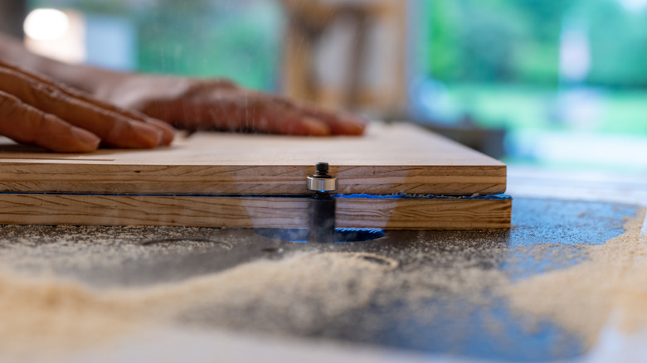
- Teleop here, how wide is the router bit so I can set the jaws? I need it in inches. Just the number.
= 0.6
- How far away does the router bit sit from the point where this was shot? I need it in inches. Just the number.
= 18.0
